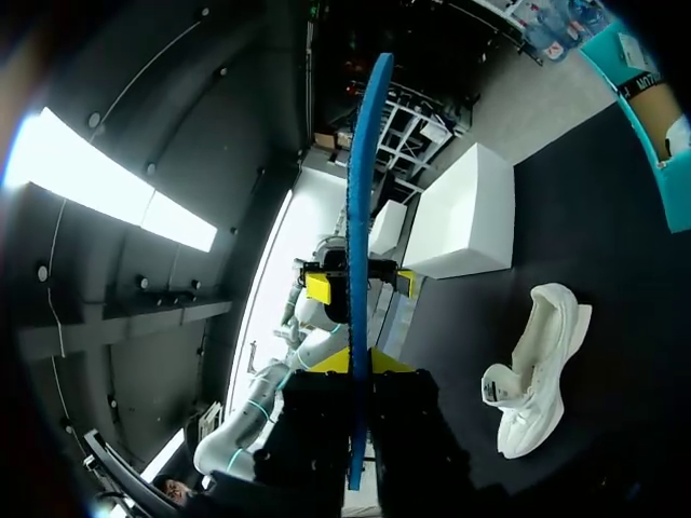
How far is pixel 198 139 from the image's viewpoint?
2.071m

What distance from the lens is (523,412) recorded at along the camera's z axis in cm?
20.3

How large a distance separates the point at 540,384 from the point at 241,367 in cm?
549.6

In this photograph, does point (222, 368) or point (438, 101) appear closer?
point (438, 101)

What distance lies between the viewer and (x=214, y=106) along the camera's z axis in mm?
1976

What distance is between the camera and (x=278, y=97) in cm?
295.4

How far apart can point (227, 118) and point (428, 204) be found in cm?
343.6

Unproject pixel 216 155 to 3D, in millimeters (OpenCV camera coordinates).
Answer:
(-2244, -1695, 2677)

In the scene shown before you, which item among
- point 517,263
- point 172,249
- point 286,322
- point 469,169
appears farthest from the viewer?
point 172,249

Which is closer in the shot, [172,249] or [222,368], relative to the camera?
[172,249]

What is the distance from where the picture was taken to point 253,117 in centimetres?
304.7

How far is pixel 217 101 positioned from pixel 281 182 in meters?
2.786

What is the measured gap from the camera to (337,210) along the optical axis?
4906 mm

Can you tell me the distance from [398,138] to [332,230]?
238.2 centimetres

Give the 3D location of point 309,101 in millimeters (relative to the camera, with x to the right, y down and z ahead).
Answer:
(-1015, -3166, 3472)

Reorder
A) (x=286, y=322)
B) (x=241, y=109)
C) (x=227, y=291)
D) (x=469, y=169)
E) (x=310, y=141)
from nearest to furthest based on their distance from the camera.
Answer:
(x=469, y=169) < (x=286, y=322) < (x=241, y=109) < (x=227, y=291) < (x=310, y=141)

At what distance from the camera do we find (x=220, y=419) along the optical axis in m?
3.524

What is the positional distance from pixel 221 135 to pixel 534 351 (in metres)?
3.908

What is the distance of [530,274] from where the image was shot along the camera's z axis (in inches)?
14.92

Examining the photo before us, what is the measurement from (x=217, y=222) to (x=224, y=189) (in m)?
0.635

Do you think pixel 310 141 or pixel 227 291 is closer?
pixel 227 291

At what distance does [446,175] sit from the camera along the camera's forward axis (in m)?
0.639

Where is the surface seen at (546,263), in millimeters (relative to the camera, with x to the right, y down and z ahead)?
(366, -4, 339)
